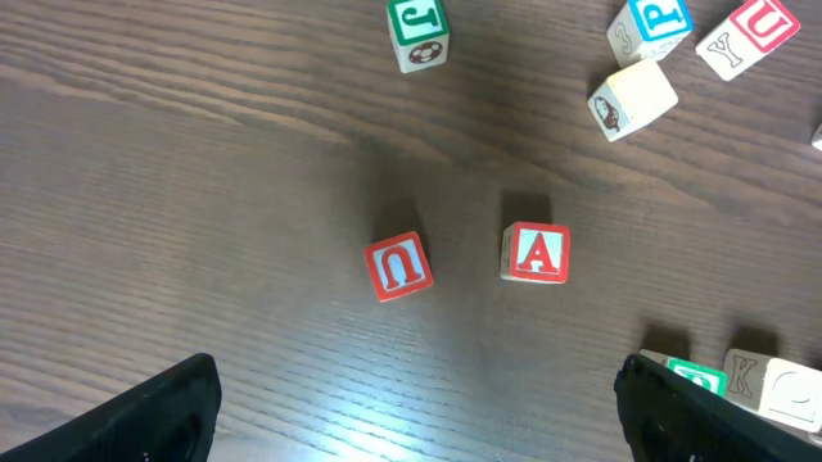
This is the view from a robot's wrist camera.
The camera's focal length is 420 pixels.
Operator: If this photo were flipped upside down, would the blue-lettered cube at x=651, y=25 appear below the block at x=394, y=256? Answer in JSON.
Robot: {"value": "yes"}
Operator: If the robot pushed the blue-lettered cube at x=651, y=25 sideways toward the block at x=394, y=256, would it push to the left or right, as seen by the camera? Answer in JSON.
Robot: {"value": "left"}
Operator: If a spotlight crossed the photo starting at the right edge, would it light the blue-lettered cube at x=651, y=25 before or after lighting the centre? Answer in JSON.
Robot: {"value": "before"}
